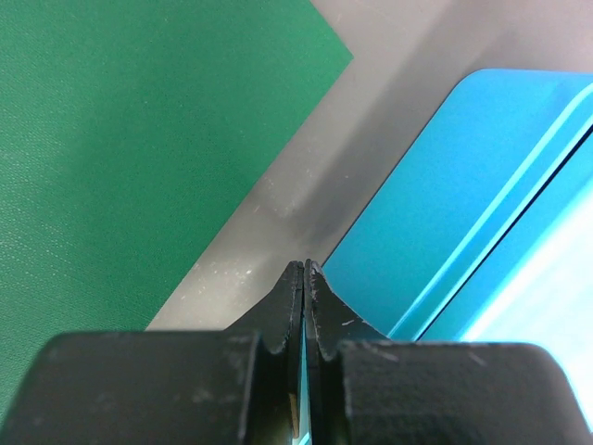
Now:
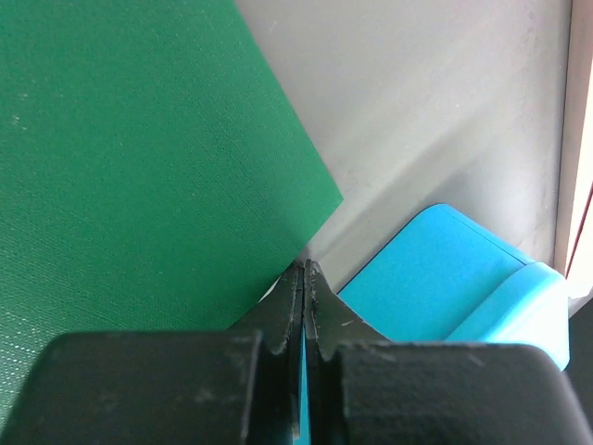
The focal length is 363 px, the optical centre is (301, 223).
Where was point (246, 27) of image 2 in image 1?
out of view
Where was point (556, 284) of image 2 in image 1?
out of view
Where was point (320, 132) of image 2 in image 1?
out of view
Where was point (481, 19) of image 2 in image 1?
out of view
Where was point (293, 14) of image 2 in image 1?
out of view
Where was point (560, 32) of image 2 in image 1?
out of view
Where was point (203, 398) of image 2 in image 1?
on the gripper
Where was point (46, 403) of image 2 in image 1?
on the gripper
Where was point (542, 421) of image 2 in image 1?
on the gripper
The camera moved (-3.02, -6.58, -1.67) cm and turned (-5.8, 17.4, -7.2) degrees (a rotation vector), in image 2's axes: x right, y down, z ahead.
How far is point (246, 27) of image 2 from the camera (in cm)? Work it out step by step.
In image 1: out of view, so can't triangulate
Depth ≈ 8.6 cm
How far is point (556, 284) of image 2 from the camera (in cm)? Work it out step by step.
In image 1: out of view, so can't triangulate
Depth ≈ 13.9 cm
